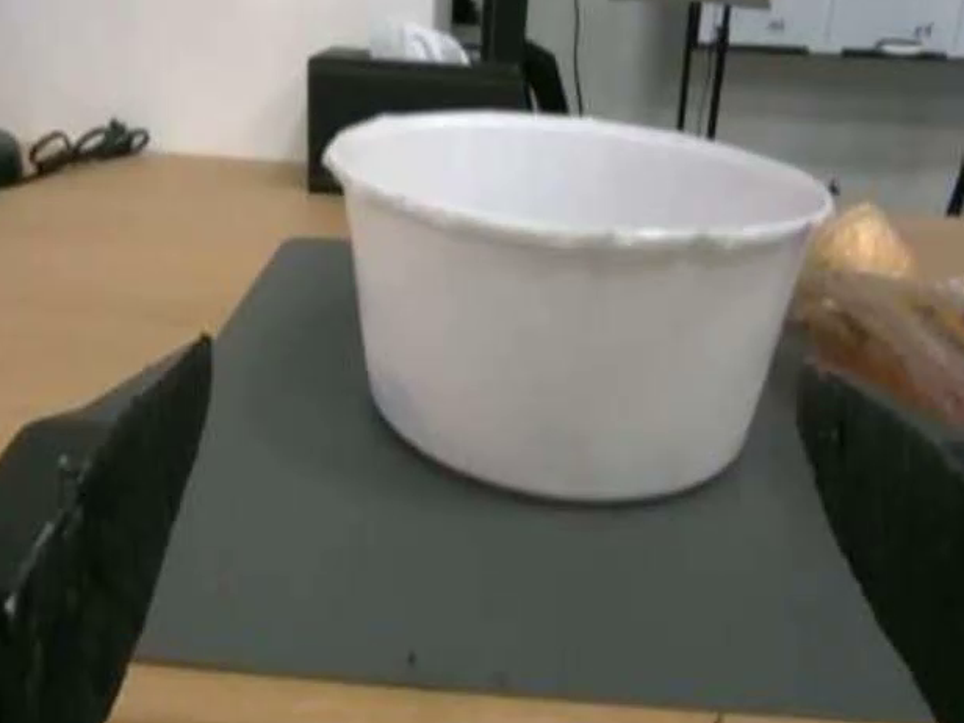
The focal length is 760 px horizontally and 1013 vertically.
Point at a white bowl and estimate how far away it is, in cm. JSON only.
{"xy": [576, 284], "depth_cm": 26.6}
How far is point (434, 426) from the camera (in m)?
0.315
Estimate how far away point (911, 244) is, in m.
0.715
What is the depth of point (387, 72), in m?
0.695
